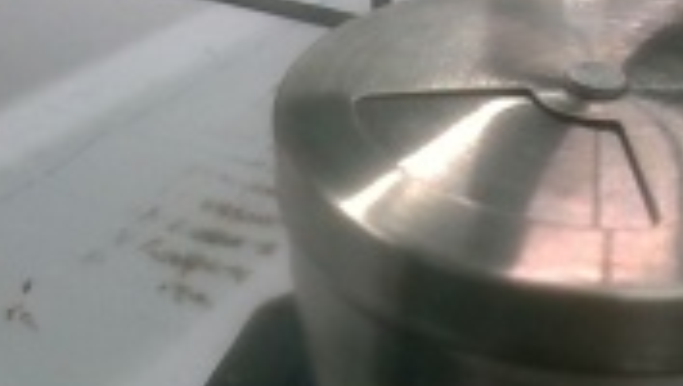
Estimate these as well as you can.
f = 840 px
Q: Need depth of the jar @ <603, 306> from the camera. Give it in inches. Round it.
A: 2
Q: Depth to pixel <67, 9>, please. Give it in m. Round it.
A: 0.35
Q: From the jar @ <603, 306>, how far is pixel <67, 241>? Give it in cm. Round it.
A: 19
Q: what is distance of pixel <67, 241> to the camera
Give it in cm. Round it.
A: 22
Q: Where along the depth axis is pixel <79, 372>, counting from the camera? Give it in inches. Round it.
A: 7
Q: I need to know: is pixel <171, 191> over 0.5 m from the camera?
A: no
